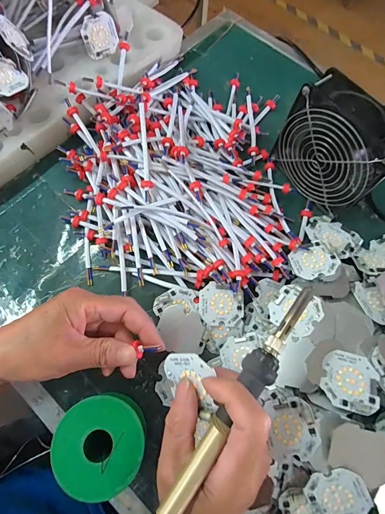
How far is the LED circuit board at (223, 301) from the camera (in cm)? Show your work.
Edge pixels: (198, 304), (243, 304)
Physical span ≈ 4.9 cm
Apparent span = 243 - 198 = 45 px
Focal length ≈ 310 px
Depth = focal length × physical span / apparent span = 310 × 4.9 / 45 = 33.8 cm
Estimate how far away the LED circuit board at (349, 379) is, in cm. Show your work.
Edge pixels: (348, 352), (349, 412)
Physical span ≈ 5.2 cm
Apparent span = √((349 - 348)² + (412 - 352)²) = 60 px
Depth = focal length × physical span / apparent span = 310 × 5.2 / 60 = 26.9 cm
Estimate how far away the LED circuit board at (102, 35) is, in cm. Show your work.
Edge pixels: (92, 14), (106, 56)
Physical span ≈ 5.9 cm
Apparent span = √((106 - 92)² + (56 - 14)²) = 44 px
Depth = focal length × physical span / apparent span = 310 × 5.9 / 44 = 41.6 cm
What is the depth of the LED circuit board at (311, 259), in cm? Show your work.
Edge pixels: (289, 261), (341, 262)
Physical span ≈ 5.6 cm
Apparent span = √((341 - 289)² + (262 - 261)²) = 52 px
Depth = focal length × physical span / apparent span = 310 × 5.6 / 52 = 33.4 cm
